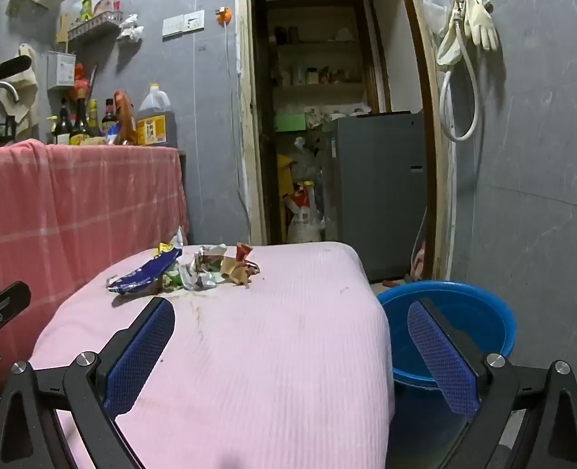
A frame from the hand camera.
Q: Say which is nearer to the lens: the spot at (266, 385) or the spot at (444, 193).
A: the spot at (266, 385)
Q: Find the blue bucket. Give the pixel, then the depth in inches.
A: (473, 316), 16.8 in
